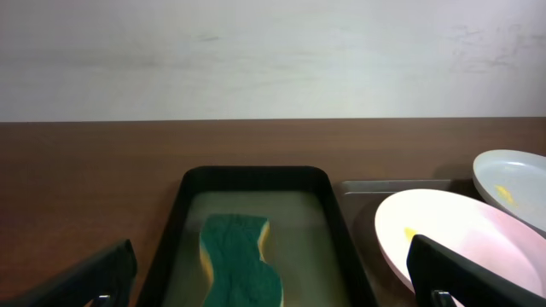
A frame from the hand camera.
[request] Horizontally, relative to the sponge at [243, 278], is the plate at [469, 226] left or right in the picture?
[reply] right
[request] To drag the sponge at [243, 278] across to the tray at [285, 194], does it go up or down in the image?
[reply] up
[request] If the robot picked up the plate at [469, 226], which horizontal direction would it need to carry it to reach the tray at [285, 194]?
[reply] left
